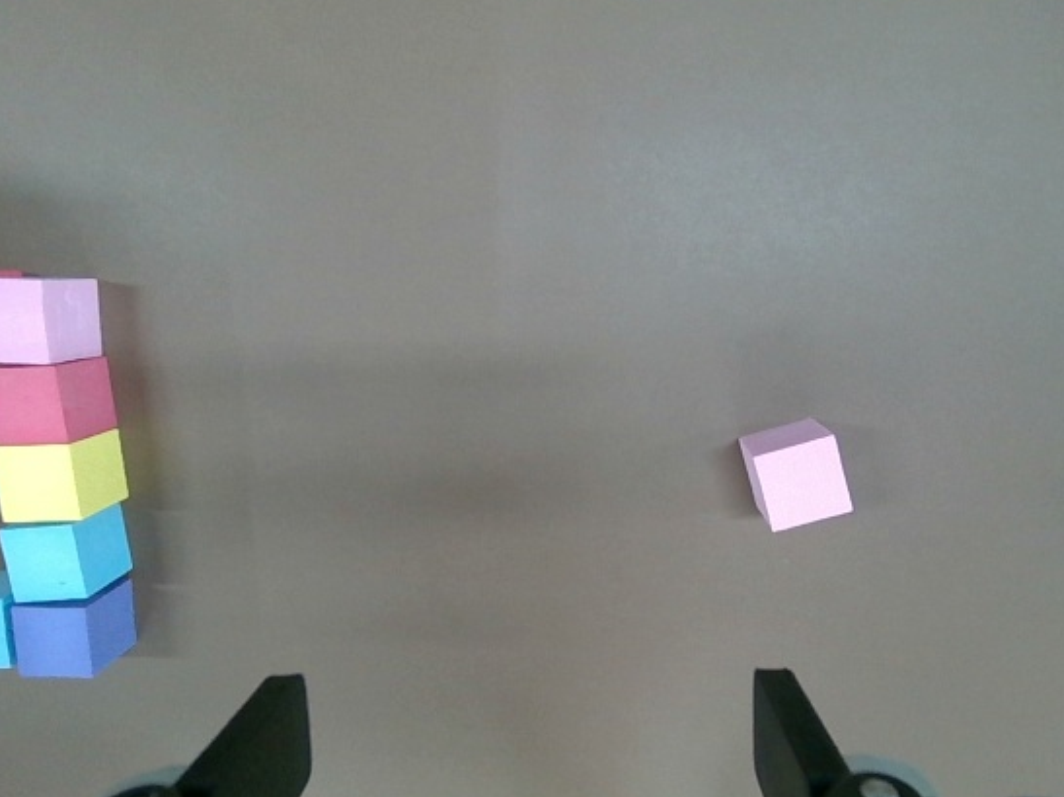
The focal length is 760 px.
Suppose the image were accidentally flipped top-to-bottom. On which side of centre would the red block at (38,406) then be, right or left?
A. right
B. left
B
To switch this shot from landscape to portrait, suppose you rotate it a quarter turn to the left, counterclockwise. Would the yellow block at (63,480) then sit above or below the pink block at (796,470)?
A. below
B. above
A
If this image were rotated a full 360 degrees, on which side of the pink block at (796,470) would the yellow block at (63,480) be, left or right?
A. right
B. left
B
